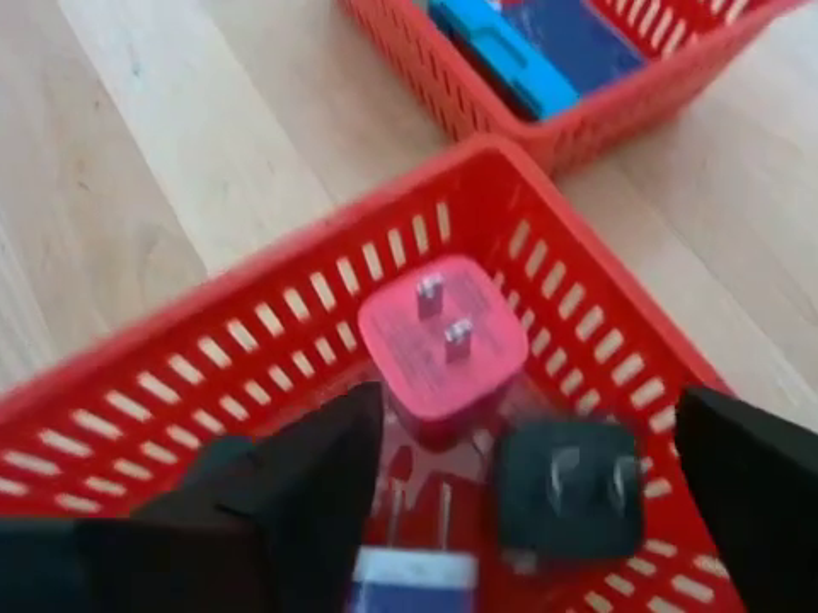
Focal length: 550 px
If a vertical line is drawn on the image halfway between the pink plug cube at 442,348 and the black plug cube at 570,486, is the pink plug cube at 442,348 to its left or right?
Answer:
left
If I tell someone standing where the camera is to look right of the pink plug cube at 442,348 to find the black plug cube at 570,486, is that correct advice?
Answer:
yes
